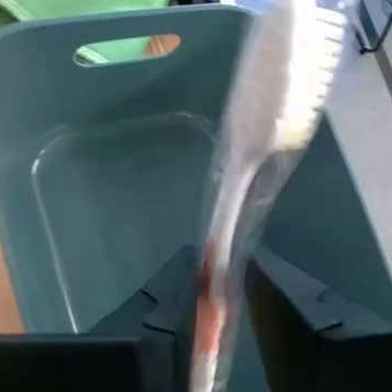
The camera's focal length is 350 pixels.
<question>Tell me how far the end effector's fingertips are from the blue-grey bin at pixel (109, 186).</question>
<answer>It's 10.4 cm.</answer>
